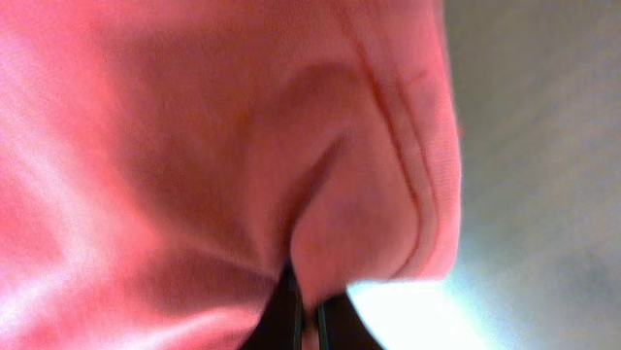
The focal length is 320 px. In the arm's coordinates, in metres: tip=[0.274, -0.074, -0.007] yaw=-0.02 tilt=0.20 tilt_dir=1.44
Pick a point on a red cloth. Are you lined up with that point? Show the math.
Red cloth: pixel (229, 130)
Going straight down, the gripper lands at: (306, 279)
Offset right in the picture ~ -0.022 m
Offset up in the picture ~ 0.047 m
Picture right, in the arm's axes = (cos(yaw), sin(yaw)) = (cos(-0.02), sin(-0.02)) = (1.000, -0.020)
Picture up, in the arm's axes = (-sin(yaw), cos(yaw)) = (0.020, 1.000)
Move = offset right * picture right + offset up * picture up = -0.022 * (1.000, -0.020) + 0.047 * (0.020, 1.000) = (-0.021, 0.047) m
New position = tip + move = (0.274, -0.074) + (-0.021, 0.047) = (0.253, -0.027) m
Length of the move = sqrt((-0.021)**2 + 0.047**2) = 0.051 m
Lined up (within 0.02 m)? 0.051 >= 0.02, so no
